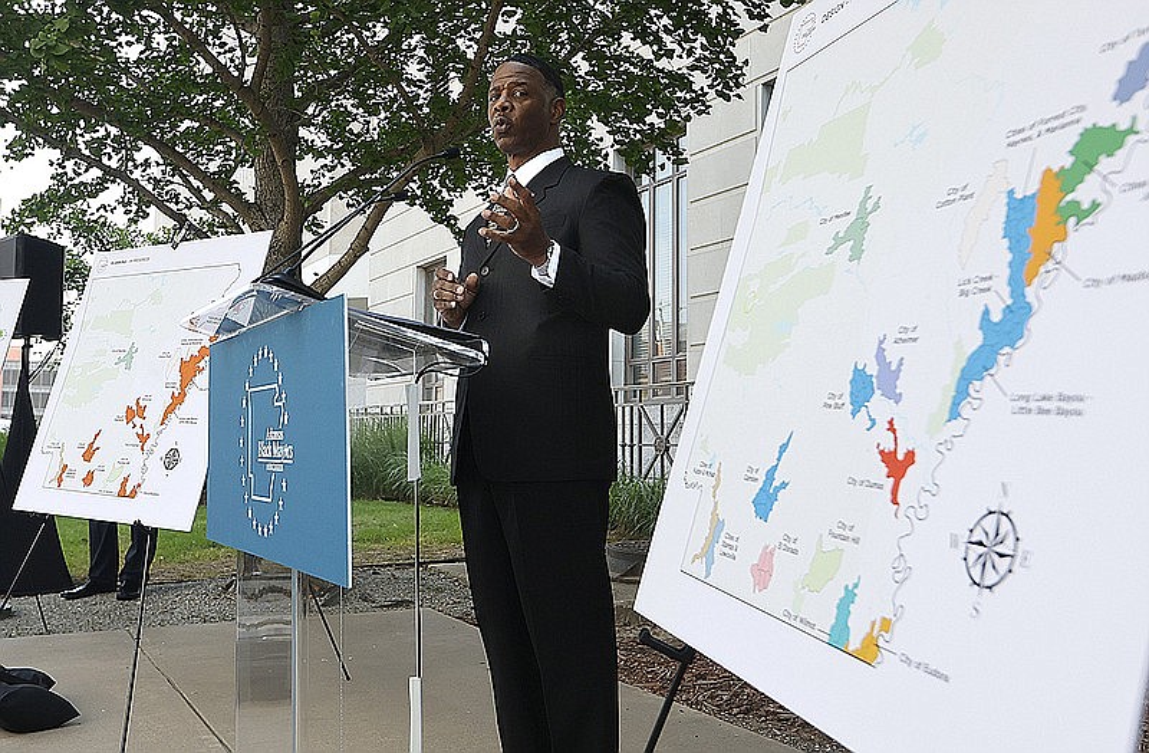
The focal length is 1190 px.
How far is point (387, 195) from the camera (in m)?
2.186
